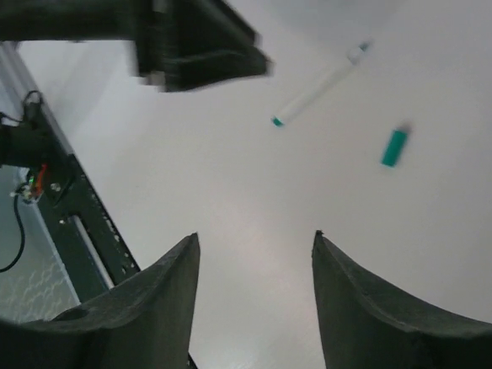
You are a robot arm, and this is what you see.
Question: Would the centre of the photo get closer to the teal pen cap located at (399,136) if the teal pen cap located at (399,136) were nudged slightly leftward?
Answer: Yes.

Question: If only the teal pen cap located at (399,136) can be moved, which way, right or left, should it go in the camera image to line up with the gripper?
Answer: Left.

